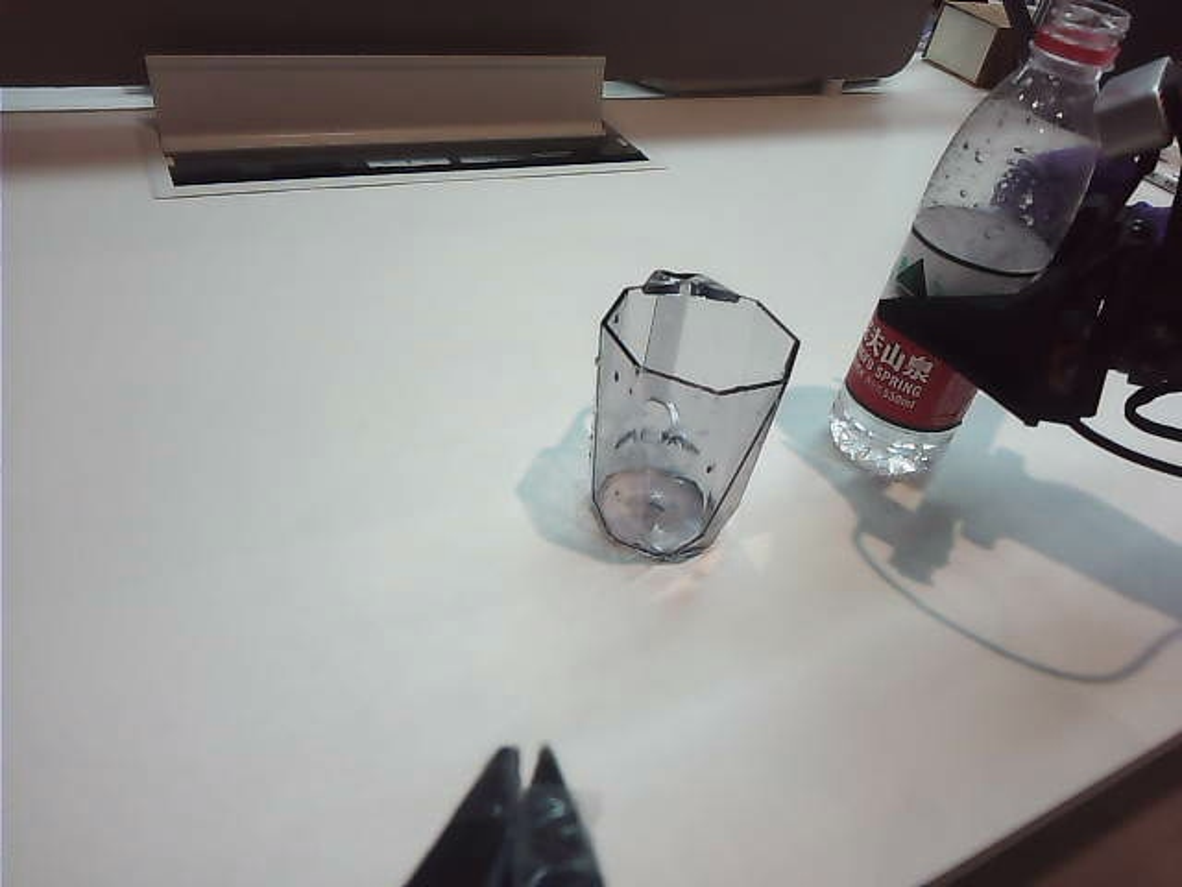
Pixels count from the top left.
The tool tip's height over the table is 19.1 centimetres.
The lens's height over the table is 28.2 centimetres.
